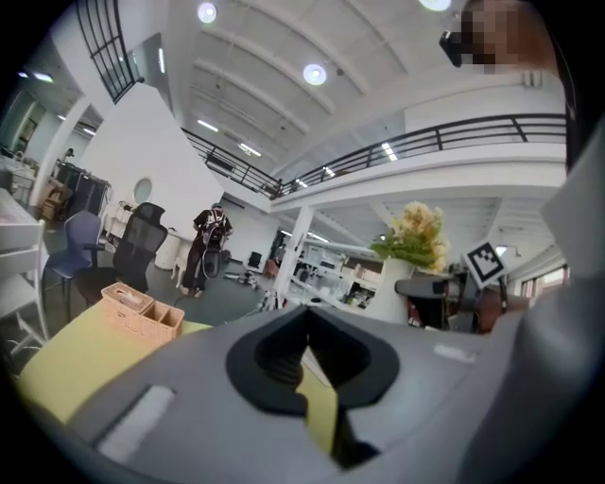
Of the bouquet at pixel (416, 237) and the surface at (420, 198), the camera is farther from the surface at (420, 198).
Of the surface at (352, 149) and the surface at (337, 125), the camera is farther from the surface at (352, 149).
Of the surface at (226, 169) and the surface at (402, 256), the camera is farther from the surface at (226, 169).
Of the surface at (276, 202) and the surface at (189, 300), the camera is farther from the surface at (276, 202).
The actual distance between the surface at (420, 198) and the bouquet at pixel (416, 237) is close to 200 centimeters.
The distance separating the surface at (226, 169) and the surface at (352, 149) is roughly 452 centimeters.
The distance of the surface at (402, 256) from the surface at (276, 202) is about 480 centimeters.
